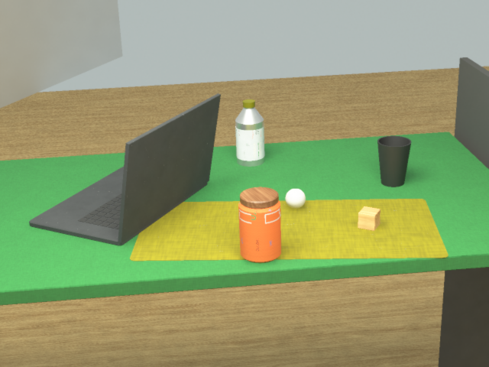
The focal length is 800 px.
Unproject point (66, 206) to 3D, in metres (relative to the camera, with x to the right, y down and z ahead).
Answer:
(-0.386, 0.049, 1.736)

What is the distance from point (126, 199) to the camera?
1.527 m

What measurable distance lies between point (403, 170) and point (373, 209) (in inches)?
8.61

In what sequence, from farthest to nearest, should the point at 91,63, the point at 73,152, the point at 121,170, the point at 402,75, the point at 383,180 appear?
the point at 91,63 → the point at 402,75 → the point at 73,152 → the point at 121,170 → the point at 383,180

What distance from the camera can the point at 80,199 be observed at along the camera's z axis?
1765 millimetres

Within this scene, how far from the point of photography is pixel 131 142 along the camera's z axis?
1.474 metres

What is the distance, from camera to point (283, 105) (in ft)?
18.082

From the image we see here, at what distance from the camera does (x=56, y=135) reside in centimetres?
505.9

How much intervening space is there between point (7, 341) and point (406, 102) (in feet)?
11.296

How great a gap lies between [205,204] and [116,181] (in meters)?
0.246

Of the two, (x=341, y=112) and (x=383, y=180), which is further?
(x=341, y=112)

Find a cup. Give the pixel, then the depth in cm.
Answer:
(393, 160), 177.1 cm

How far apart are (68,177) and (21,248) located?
0.380m

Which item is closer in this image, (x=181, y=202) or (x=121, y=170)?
(x=181, y=202)

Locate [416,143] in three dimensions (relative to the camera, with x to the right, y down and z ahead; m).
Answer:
(0.446, -0.104, 2.067)

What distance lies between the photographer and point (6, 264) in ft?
4.985

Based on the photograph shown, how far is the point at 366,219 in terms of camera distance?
1595 mm

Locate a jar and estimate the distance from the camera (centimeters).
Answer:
[260, 225], 145.1 centimeters

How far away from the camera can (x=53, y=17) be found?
6.088 meters
